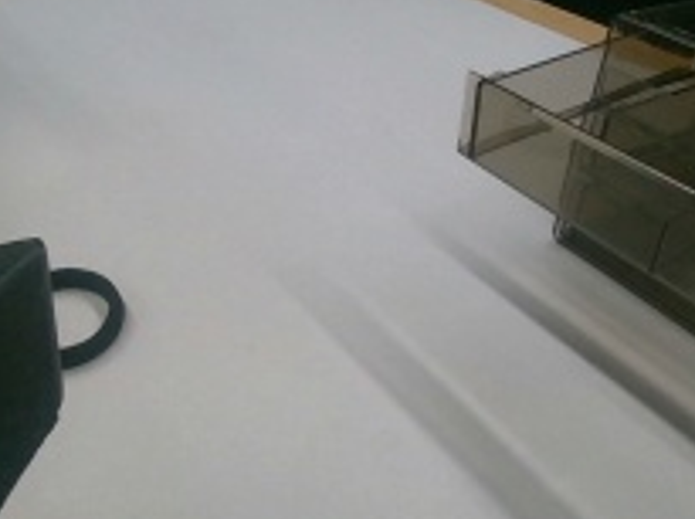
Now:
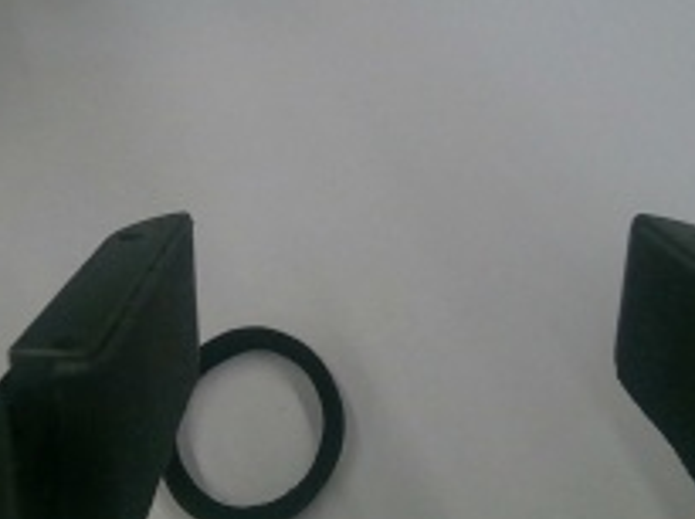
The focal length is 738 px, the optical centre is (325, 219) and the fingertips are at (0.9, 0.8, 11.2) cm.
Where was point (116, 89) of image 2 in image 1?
out of view
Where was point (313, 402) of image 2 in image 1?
[102, 306]
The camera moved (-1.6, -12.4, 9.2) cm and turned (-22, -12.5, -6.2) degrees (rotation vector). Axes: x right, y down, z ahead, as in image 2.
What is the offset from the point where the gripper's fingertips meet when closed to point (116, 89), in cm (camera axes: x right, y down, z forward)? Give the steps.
In image 1: out of view, so can't triangulate
Depth ~ 24.1 cm
Right of the camera = (x - centre x) * depth / focal length = (116 - 325) * 24.1 / 738 = -6.8 cm
Down from the camera = (y - centre y) * depth / focal length = (89 - 219) * 24.1 / 738 = -4.2 cm
Offset = (right, down, depth) - fingertips = (-6.8, -4.2, 24.1) - (0.9, 0.8, 11.2) = (-7.7, -5.0, 12.9) cm
Is that point where the fingertips would close? no
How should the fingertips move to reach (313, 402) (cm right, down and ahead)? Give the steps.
In image 1: (102, 306)
Lens distortion: small
Without the rotation = (102, 306) rotated by (22, 12.5, 6.2) degrees = (274, 3)
Parallax in y = 3 - 402 = -399 px
Pixels from centre = 3 - 219 = -216 px
Depth = (focal length * move down - pixels from centre * move ahead) / parallax = (738 * (-12.4) - (-216) * 9.2) / (-399) = (-9151.2 - (-1987.2)) / (-399) = -7164 / (-399) = 18.0 cm
Right of the camera = (x - centre x) * depth / focal length = (313 - 325) * 18.0 / 738 = -0.3 cm
Down from the camera = (y - centre y) * depth / focal length = (402 - 219) * 18.0 / 738 = 4.5 cm
Offset = (right, down, depth) - fingertips = (-0.3, 4.5, 18.0) - (0.9, 0.8, 11.2) = (-1.2, 3.7, 6.8) cm
Is that point where the fingertips would close? no
